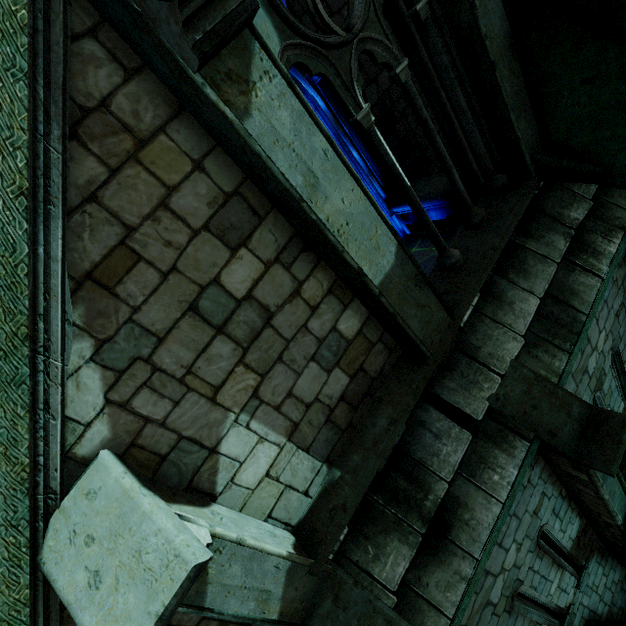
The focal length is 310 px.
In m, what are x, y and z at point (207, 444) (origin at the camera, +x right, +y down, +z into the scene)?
(-0.96, 1.21, 2.87)

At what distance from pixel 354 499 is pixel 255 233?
2.93m

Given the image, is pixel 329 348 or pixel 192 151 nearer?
pixel 192 151

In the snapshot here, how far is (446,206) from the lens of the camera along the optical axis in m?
6.35

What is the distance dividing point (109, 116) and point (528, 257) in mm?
4987

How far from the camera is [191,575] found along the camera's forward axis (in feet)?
6.49

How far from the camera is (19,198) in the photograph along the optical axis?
6.08ft

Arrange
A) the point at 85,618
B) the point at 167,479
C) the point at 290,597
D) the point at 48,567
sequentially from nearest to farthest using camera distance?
1. the point at 85,618
2. the point at 48,567
3. the point at 167,479
4. the point at 290,597

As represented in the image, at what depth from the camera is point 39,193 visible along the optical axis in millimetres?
1955

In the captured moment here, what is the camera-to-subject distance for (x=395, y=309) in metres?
3.35

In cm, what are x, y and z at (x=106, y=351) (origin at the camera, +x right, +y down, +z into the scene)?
(-156, 29, 237)

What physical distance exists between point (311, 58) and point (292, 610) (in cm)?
537

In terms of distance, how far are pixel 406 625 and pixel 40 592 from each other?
325 cm

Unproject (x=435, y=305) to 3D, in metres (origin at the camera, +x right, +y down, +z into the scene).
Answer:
(1.45, -0.09, 3.71)

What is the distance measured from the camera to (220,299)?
2.76 meters

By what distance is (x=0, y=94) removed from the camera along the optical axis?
1.76 m

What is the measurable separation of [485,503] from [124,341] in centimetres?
402

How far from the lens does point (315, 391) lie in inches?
136

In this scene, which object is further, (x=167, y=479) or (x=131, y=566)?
(x=167, y=479)

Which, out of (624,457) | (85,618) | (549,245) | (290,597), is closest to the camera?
(85,618)

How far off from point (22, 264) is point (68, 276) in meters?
0.30

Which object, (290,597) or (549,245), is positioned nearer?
(290,597)

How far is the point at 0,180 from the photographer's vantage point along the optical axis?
5.91 ft
